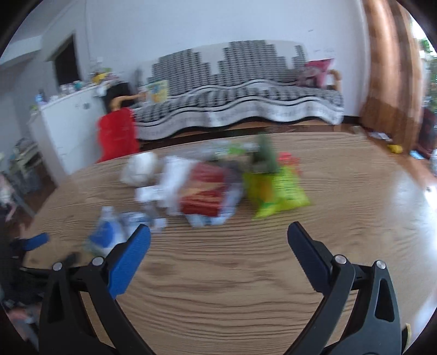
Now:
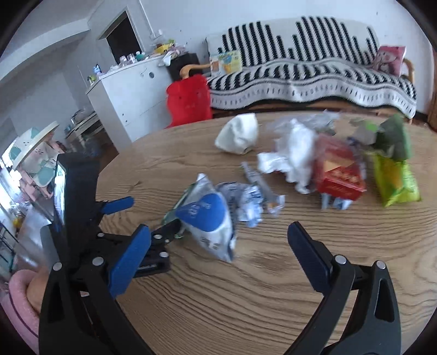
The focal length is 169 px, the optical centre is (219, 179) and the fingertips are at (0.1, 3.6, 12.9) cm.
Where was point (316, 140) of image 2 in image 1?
[188, 170]
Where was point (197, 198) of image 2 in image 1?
[101, 225]
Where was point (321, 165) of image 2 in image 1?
[184, 192]
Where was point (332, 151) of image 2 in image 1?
[198, 179]
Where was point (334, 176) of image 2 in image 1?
[192, 199]
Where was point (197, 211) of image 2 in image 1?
[100, 234]
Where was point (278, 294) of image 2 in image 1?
[163, 293]
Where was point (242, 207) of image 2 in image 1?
[127, 229]
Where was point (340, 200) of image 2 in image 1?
[207, 218]
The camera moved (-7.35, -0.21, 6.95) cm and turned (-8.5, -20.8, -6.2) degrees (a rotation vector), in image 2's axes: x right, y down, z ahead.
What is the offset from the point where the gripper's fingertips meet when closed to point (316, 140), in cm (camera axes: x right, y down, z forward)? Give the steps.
Same point in image 1: (188, 170)
Lens distortion: too large to triangulate
Estimated depth ~ 18.9 cm
Right of the camera ~ 12.7 cm
Down from the camera ~ -5.1 cm
Offset = (right, down, depth) - fingertips = (12.7, -5.1, 18.9) - (0.1, 3.6, 12.9) = (12.6, -8.7, 6.0) cm
Between the fingers? no
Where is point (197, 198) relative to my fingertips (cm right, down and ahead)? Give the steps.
Same point in image 1: (101, 225)
Lens distortion: too large to triangulate
Estimated depth ~ 21.0 cm
Right of the camera = (x - centre x) * depth / focal length = (197 - 219) * 21.0 / 169 = -2.7 cm
Down from the camera = (y - centre y) * depth / focal length = (198 - 179) * 21.0 / 169 = 2.4 cm
Offset = (right, down, depth) - fingertips = (-2.7, 2.4, 21.0) - (0.1, 3.6, 12.9) = (-2.8, -1.2, 8.1) cm
Between the fingers? no
